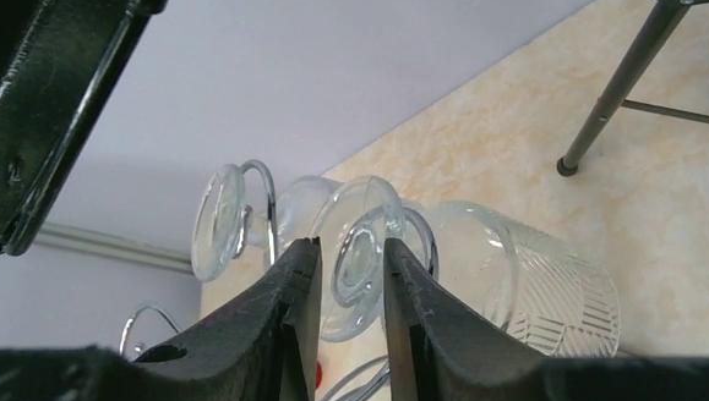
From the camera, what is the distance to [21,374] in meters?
0.034

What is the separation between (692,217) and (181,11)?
48.9cm

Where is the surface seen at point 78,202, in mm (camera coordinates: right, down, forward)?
(-422, 2, 815)

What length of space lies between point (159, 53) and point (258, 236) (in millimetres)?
394

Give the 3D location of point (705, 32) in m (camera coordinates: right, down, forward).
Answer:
(0.300, -0.144, 0.436)

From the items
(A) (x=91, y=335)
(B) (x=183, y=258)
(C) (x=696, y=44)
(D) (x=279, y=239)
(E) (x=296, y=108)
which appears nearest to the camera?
(D) (x=279, y=239)

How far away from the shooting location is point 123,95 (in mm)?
614

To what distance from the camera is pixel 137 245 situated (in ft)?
3.124

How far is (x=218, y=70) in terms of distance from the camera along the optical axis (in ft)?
1.928

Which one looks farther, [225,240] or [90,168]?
[90,168]

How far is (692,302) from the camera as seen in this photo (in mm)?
394

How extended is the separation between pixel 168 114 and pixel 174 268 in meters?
0.438

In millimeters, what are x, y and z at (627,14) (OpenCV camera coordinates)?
(263, -180, 494)

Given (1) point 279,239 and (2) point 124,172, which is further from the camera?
(2) point 124,172

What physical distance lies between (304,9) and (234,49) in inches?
3.70

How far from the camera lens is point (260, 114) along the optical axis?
2.177 feet

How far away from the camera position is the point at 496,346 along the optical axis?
0.253 ft

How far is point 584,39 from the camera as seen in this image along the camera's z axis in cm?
52.2

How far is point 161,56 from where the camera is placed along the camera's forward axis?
0.564m

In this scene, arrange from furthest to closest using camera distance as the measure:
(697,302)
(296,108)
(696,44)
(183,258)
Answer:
1. (183,258)
2. (296,108)
3. (696,44)
4. (697,302)

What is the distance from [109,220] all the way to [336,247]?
0.800 metres

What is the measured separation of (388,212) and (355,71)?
465mm
